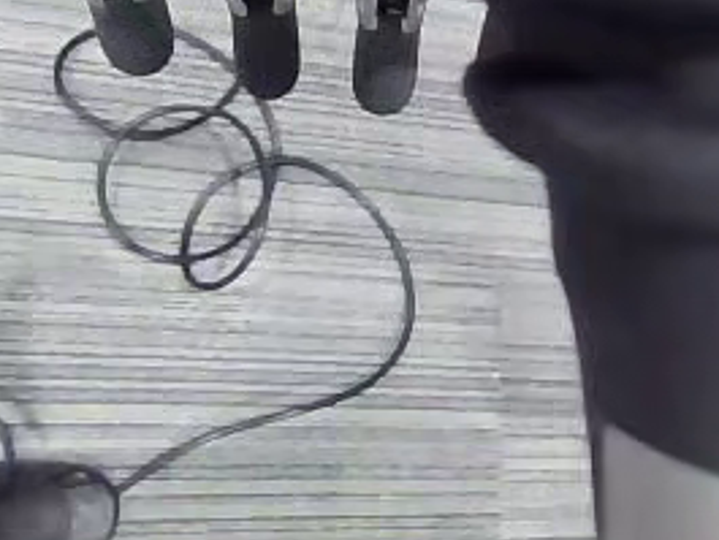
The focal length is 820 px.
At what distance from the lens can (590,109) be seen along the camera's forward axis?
61mm

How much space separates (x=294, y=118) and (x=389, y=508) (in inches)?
12.17

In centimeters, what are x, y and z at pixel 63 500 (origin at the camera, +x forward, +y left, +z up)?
(55.3, 19.1, -14.7)

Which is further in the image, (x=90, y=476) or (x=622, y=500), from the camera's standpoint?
(x=90, y=476)

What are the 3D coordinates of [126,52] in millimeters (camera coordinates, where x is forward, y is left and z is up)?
(158, 46, 43)

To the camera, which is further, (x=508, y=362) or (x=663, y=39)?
(x=508, y=362)

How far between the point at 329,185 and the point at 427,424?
0.666ft

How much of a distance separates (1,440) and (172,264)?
158mm

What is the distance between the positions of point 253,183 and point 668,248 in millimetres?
576

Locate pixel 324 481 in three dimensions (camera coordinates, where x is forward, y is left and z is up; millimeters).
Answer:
(633, 26, -156)

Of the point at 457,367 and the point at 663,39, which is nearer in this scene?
the point at 663,39

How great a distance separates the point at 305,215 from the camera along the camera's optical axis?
639 millimetres

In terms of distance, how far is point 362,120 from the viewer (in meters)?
0.660

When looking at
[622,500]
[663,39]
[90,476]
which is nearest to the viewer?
[663,39]

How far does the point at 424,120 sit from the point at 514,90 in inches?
24.63

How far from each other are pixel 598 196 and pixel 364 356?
590 millimetres

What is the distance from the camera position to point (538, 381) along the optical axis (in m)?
0.698

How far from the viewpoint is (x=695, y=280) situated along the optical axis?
63mm

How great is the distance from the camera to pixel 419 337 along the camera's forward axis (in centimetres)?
66.6

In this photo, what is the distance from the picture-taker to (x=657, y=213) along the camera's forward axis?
61 mm

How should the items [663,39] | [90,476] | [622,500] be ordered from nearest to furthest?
[663,39]
[622,500]
[90,476]

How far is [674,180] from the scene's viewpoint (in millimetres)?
59

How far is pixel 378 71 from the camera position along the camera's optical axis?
17.4 centimetres
